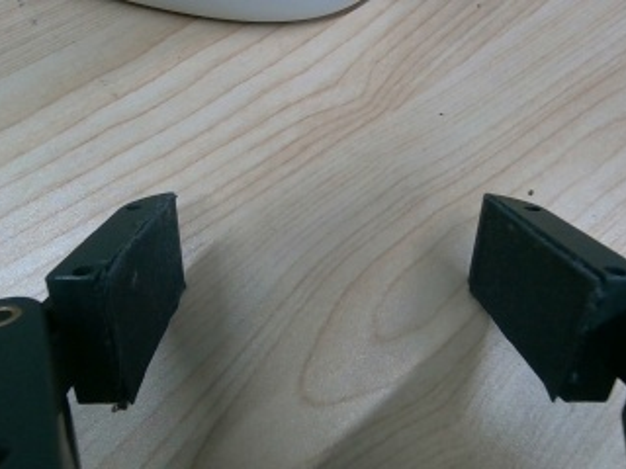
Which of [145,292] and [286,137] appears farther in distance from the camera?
[286,137]

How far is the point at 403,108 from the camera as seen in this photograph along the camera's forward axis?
0.13 metres

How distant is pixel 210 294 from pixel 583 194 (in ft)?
0.34

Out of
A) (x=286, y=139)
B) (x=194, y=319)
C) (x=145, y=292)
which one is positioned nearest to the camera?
(x=145, y=292)

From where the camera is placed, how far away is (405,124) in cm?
12.6

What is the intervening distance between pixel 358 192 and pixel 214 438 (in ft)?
0.23

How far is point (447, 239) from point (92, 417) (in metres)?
0.09

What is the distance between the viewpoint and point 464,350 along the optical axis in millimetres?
99

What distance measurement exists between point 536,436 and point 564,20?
13.6cm

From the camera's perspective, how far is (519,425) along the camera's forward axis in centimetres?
9.3

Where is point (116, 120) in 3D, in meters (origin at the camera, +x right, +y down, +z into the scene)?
(-0.058, -0.033, 0.122)

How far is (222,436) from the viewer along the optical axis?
0.09 m

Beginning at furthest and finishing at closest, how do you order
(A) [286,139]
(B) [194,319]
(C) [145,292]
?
(A) [286,139] > (B) [194,319] > (C) [145,292]

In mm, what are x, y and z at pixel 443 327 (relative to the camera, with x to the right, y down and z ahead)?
(31, 22, 101)

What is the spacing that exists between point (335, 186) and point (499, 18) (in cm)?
9.0

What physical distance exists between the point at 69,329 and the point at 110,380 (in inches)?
0.42

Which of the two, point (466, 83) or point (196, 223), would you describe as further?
point (466, 83)

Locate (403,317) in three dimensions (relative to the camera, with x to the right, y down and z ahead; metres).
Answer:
(0.022, 0.020, 0.102)

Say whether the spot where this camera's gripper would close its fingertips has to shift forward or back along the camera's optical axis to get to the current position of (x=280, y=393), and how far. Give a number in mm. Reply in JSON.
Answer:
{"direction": "back", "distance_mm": 18}

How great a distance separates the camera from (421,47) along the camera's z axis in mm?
139

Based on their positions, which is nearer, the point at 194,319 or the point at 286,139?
the point at 194,319

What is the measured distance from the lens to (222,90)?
128 millimetres

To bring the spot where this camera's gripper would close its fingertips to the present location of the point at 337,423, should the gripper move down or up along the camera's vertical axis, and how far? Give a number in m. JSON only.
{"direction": "down", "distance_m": 0.039}

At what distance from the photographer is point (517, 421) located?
93 millimetres

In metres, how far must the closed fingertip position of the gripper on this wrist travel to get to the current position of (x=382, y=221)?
0.01

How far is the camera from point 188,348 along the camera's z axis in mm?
97

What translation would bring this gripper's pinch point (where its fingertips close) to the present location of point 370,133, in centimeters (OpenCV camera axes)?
(1.0, -3.1, 1.2)
